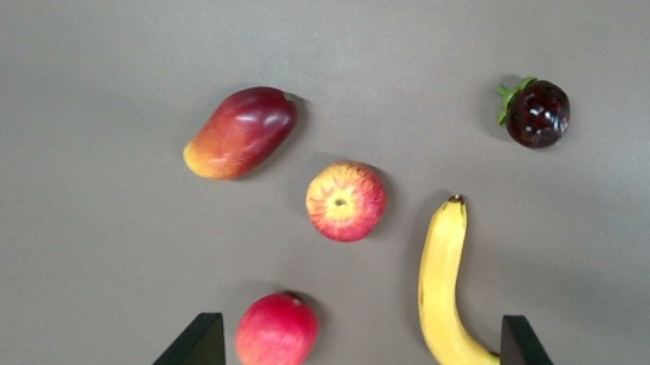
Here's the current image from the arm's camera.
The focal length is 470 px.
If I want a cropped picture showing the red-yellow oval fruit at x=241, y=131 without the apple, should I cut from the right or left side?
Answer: right
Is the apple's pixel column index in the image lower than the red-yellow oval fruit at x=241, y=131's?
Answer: no
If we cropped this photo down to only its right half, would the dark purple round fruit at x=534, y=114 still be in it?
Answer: yes
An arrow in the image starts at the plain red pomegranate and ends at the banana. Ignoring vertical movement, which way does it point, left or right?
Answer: right
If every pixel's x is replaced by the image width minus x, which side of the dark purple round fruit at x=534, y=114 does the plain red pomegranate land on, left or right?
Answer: right
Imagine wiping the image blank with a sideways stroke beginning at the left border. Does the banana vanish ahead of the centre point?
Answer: no
